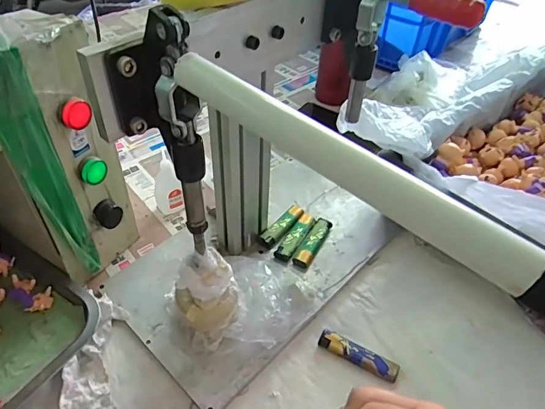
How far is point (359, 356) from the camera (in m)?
0.411
